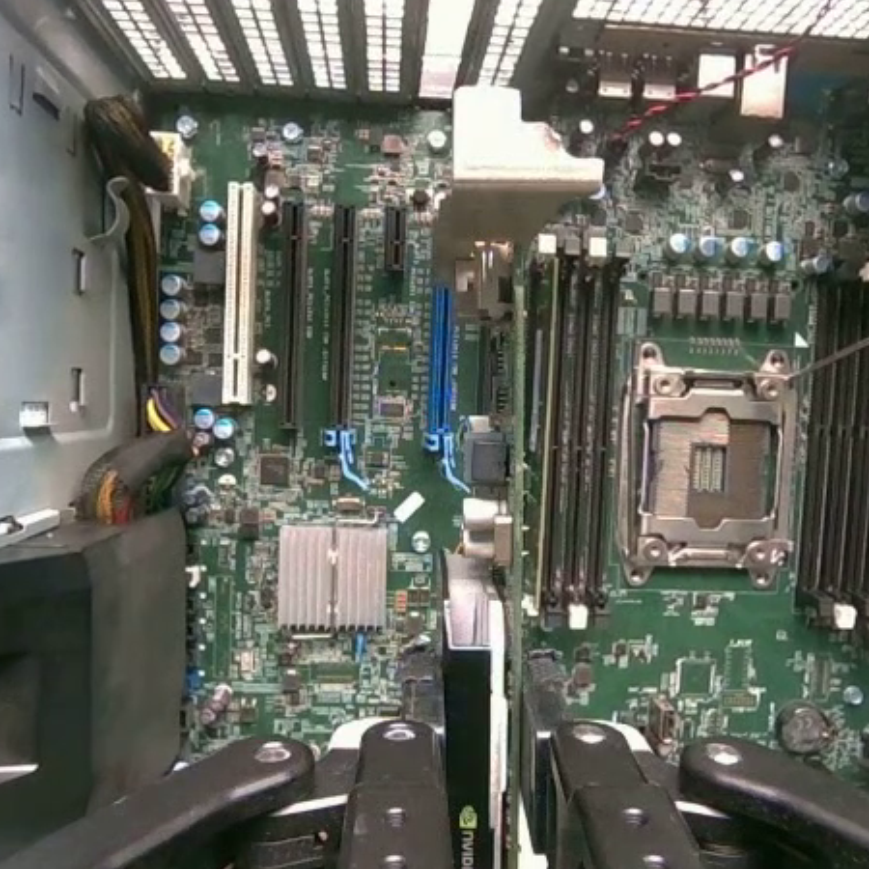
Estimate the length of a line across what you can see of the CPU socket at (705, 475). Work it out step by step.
Real size ≈ 8.3 cm
Edges: (703, 566), (709, 372)
Apparent size = sqrt((709 - 703)^2 + (566 - 372)^2) = 194 px
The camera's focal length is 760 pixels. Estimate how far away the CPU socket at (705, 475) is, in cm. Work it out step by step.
Distance from the camera = focal length * real size / apparent size = 760 * 8.3 / 194 = 32.5 cm
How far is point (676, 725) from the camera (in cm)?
32.9
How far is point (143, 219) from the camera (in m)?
0.280
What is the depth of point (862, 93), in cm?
30.0
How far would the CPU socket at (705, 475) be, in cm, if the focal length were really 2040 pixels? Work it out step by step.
Distance from the camera = focal length * real size / apparent size = 2040 * 8.3 / 194 = 87.3 cm
